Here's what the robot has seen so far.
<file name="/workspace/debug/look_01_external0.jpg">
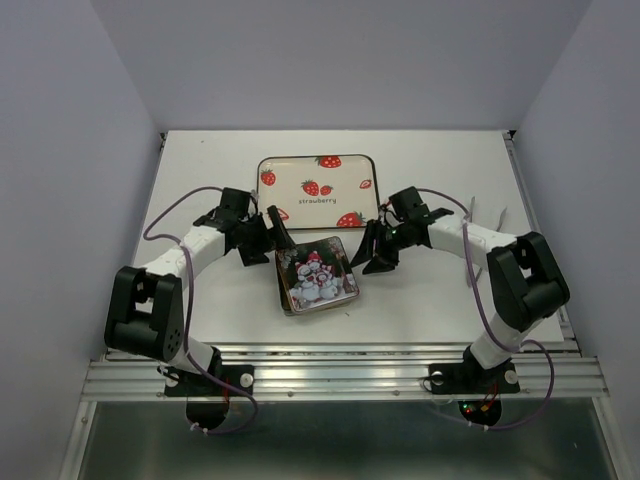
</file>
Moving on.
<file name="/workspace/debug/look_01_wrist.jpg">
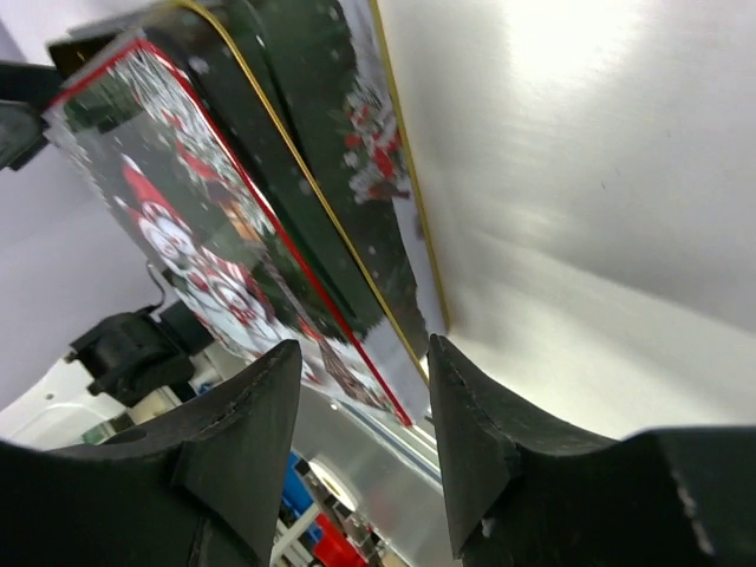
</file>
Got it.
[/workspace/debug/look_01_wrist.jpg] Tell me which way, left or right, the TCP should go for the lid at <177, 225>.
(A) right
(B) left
(B)
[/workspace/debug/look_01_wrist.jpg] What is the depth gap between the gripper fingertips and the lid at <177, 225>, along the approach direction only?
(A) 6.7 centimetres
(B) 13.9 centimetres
(A)
